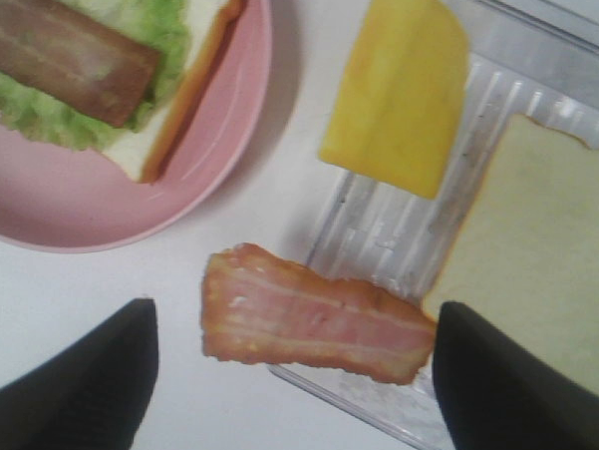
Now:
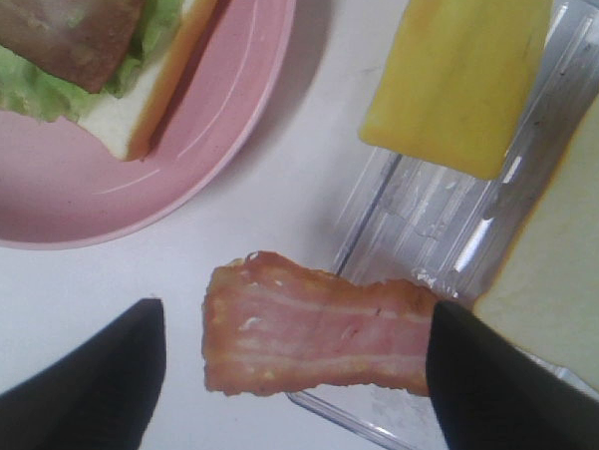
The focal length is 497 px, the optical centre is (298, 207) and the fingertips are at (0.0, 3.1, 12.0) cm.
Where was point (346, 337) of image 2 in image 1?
[316, 323]
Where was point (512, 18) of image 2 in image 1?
[430, 72]
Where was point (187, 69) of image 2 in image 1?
[189, 112]
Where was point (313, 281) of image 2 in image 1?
[287, 270]
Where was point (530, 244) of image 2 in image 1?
[462, 250]
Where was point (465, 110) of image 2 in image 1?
[400, 139]
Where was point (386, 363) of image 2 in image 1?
[352, 352]
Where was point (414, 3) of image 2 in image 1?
[352, 60]
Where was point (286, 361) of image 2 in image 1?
[267, 336]
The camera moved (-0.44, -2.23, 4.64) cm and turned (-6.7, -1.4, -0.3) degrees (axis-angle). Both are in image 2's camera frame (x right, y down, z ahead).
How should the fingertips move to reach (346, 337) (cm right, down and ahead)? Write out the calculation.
Same point in image 1: (316, 323)
Lens distortion: small
With the camera's turn undone = (316, 323) rotated by (6.7, 1.4, 0.3) degrees = (327, 263)
Disparity in y = 263 - 337 = -74 px
Pixels from centre = 263 - 207 = 56 px
Depth = (focal length * move down - pixels from centre * move ahead) / disparity = (497 * (-2.23) - 56 * 4.64) / (-74) = (-1108.31 - 259.84) / (-74) = -1368.15 / (-74) = 18.5 cm
Right of the camera = (x - centre x) * depth / focal length = (346 - 298) * 18.5 / 497 = 1.8 cm
Down from the camera = (y - centre y) * depth / focal length = (337 - 207) * 18.5 / 497 = 4.8 cm
From the fingertips = (right, down, depth) - fingertips = (1.8, 4.8, 18.5) - (0.0, 3.1, 12.0) = (1.8, 1.7, 6.5) cm
Between the fingers? no
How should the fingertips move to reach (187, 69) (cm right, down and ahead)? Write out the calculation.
Same point in image 1: (189, 112)
Lens distortion: small
With the camera's turn undone = (189, 112) rotated by (6.7, 1.4, 0.3) degrees = (199, 50)
Disparity in y = 50 - 69 = -19 px
Pixels from centre = 50 - 207 = -157 px
Depth = (focal length * move down - pixels from centre * move ahead) / disparity = (497 * (-2.23) - (-157) * 4.64) / (-19) = (-1108.31 - (-728.48)) / (-19) = -379.83 / (-19) = 20.0 cm
Right of the camera = (x - centre x) * depth / focal length = (187 - 298) * 20.0 / 497 = -4.5 cm
Down from the camera = (y - centre y) * depth / focal length = (69 - 207) * 20.0 / 497 = -5.6 cm
From the fingertips = (right, down, depth) - fingertips = (-4.5, -5.6, 20.0) - (0.0, 3.1, 12.0) = (-4.5, -8.7, 8.0) cm
Between the fingers? no
